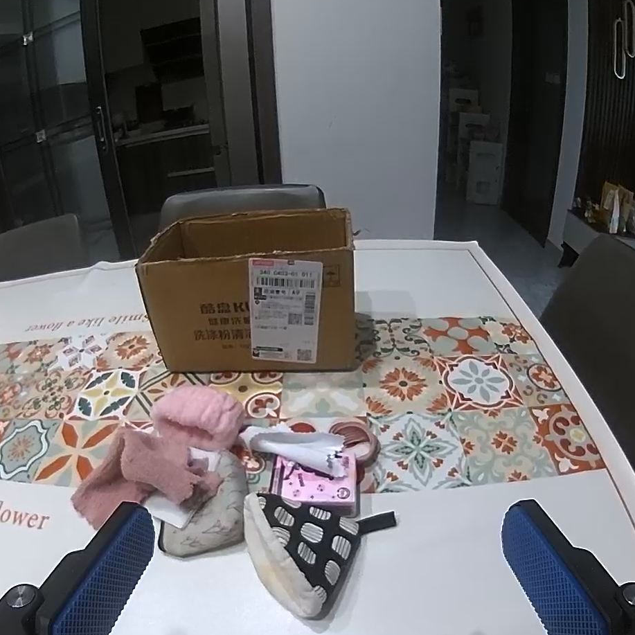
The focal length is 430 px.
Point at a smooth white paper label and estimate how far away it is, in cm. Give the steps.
Location: (284, 284)
Edge pixels: (250, 309), (318, 312)
Size in pixels = √((318 − 250)² + (312 − 309)²) = 68 px
Physical size ≈ 7.1 cm
Depth = focal length × physical size ÷ size in pixels = 430 × 7.1 ÷ 68 = 44.9 cm
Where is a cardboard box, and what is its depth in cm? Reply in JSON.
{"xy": [245, 291], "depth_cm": 42.6}
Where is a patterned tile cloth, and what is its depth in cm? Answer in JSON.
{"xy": [460, 400], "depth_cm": 44.8}
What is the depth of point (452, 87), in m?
3.152
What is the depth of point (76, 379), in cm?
50.3
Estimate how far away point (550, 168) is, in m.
2.364
